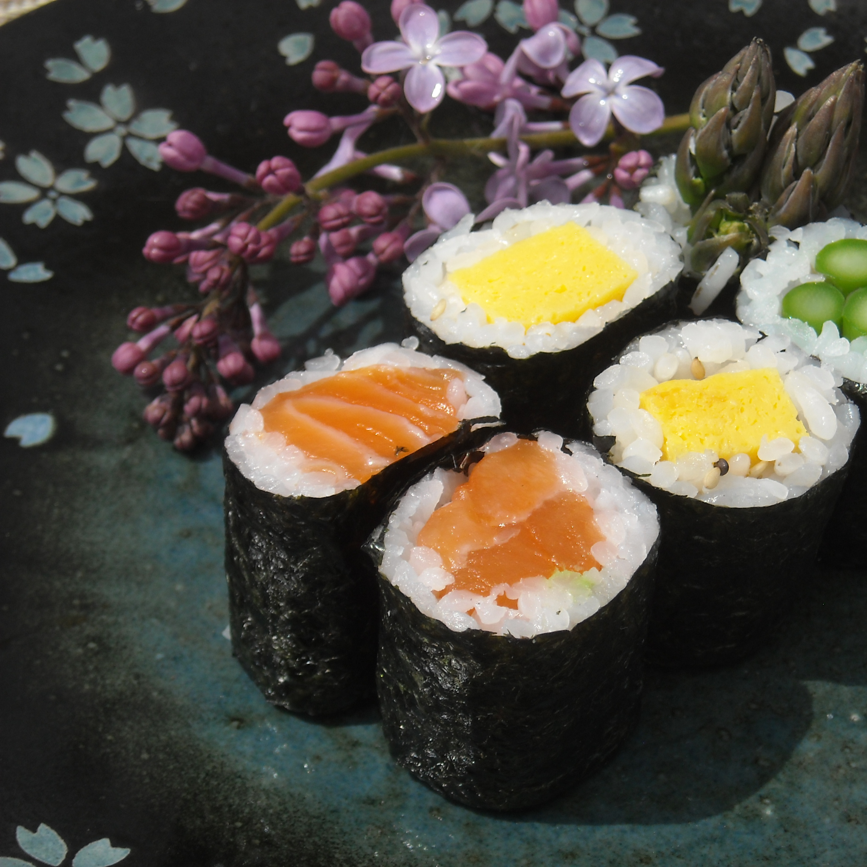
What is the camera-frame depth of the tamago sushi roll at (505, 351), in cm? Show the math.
Opposite edges: (405, 305), (677, 305)
Physical size across the view ≈ 3.5 cm
Apparent size = 677 - 405 = 272 px
Focal length ≈ 2800 px
Distance from the camera = focal length · physical size / apparent size = 2800 · 3.5 / 272 = 36.0 cm
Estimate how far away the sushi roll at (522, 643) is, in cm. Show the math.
Opposite edges: (510, 433), (510, 811)
Physical size across the view ≈ 4.4 cm
Apparent size = 811 - 433 = 378 px
Distance from the camera = focal length · physical size / apparent size = 2800 · 4.4 / 378 = 32.6 cm
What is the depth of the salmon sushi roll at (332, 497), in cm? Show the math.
Opposite edges: (413, 338), (254, 681)
Physical size across the view ≈ 4.5 cm
Apparent size = √((413 - 254)² + (681 - 338)²) = 378 px
Distance from the camera = focal length · physical size / apparent size = 2800 · 4.5 / 378 = 33.3 cm
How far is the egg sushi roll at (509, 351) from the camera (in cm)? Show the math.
Opposite edges: (405, 304), (676, 304)
Physical size across the view ≈ 3.5 cm
Apparent size = 676 - 405 = 271 px
Distance from the camera = focal length · physical size / apparent size = 2800 · 3.5 / 271 = 36.2 cm
